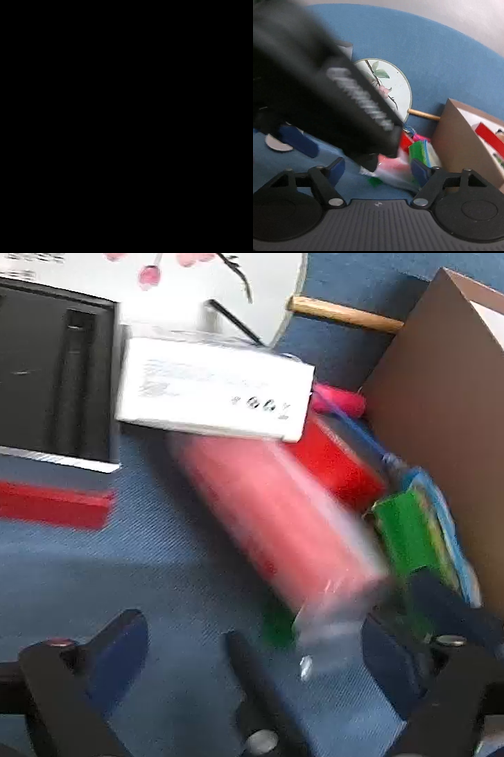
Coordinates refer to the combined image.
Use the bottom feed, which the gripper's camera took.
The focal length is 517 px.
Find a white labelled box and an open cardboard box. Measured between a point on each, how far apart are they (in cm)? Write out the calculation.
White labelled box: at (213, 386), depth ≈ 20.7 cm
Open cardboard box: at (471, 440), depth ≈ 25.1 cm
Gap in the image plane ≈ 13.0 cm
Depth gap = 25.1 - 20.7 = 4.4 cm
Distance = √(gap in the image plane² + depth gap²) = √(13.0² + 4.4²) = 13.7 cm
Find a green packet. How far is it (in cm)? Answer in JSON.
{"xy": [409, 524], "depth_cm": 20.3}
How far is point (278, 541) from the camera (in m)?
0.198
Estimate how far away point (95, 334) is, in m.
0.235
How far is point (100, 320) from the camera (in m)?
0.244
